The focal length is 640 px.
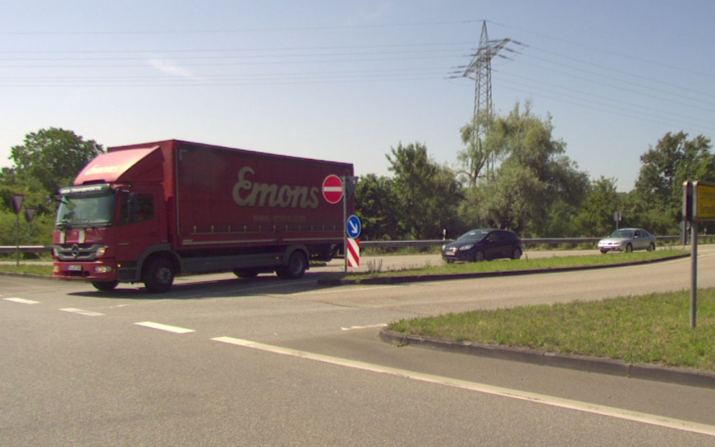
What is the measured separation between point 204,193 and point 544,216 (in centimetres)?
3925

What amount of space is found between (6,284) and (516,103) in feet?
138

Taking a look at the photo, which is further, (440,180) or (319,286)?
(440,180)

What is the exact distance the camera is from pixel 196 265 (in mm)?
16906

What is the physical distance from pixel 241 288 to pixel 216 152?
3.51 m

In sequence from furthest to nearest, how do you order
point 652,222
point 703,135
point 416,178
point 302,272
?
point 703,135
point 652,222
point 416,178
point 302,272

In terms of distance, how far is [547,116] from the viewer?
4948 centimetres

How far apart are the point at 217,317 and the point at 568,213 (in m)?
42.5

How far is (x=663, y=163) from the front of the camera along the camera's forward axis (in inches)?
2802

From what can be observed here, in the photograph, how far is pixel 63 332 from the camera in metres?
9.94

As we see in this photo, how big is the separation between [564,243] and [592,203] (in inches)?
904

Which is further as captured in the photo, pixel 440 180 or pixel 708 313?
pixel 440 180

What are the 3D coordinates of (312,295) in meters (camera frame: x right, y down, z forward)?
(-0.97, 1.57, 14.64)

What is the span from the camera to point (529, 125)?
56.1 meters

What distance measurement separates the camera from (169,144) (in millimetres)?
16760

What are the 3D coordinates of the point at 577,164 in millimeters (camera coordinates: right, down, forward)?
(17958, -4709, 51020)

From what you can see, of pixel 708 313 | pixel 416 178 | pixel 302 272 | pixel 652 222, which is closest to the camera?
pixel 708 313

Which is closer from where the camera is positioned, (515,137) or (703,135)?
(515,137)

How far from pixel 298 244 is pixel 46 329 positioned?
10.0 meters

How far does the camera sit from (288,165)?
64.0 feet

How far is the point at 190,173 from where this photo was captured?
16729 millimetres

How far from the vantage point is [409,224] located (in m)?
49.0

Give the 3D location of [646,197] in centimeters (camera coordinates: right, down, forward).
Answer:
(3361, -295, 7179)
